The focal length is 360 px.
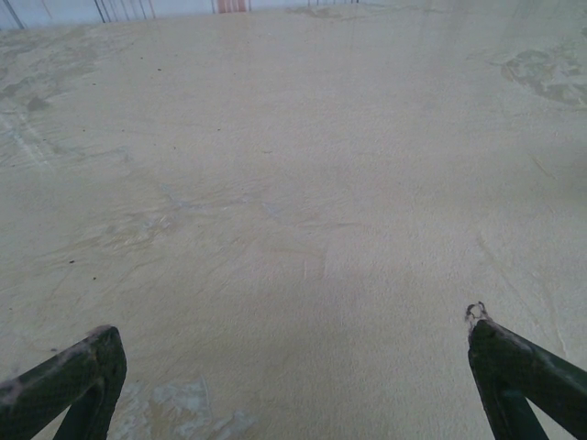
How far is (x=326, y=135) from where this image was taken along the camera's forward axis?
0.236 m

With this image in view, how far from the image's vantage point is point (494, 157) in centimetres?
21.9

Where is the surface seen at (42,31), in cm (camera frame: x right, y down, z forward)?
(-24.2, -18.2, 34.6)

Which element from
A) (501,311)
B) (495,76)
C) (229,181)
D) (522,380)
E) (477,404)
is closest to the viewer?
(522,380)

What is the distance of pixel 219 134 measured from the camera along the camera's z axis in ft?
0.789

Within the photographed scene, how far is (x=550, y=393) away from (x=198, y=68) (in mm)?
303

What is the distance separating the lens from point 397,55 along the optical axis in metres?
0.296

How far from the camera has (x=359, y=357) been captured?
0.150 meters

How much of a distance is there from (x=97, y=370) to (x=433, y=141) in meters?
0.218

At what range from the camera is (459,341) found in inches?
6.01

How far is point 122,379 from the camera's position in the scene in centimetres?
9.7

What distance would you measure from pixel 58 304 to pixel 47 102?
0.183m

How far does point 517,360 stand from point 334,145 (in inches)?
6.90

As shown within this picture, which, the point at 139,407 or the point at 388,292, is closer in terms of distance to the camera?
the point at 139,407

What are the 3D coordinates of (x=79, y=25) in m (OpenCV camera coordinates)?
(-0.209, -0.191, 0.351)

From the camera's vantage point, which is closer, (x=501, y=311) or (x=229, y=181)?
(x=501, y=311)

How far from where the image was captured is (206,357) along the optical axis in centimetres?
15.2

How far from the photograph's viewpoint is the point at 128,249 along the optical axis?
0.186 metres

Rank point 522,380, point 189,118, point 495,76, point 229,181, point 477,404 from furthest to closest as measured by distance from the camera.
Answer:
point 495,76 > point 189,118 > point 229,181 > point 477,404 > point 522,380

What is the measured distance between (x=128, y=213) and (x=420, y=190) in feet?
0.547

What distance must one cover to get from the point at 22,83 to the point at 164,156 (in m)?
0.166

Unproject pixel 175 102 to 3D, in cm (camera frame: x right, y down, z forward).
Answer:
(-8.5, -8.6, 26.6)

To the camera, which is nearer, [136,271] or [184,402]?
[184,402]
